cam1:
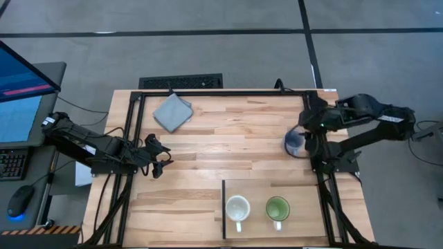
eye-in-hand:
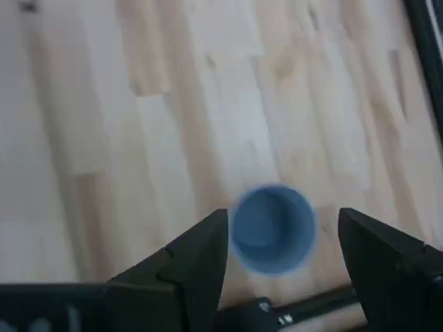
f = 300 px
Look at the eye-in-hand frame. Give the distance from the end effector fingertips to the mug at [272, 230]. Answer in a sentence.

The mug at [272, 230] sits 27.7 cm from the gripper's fingertips.

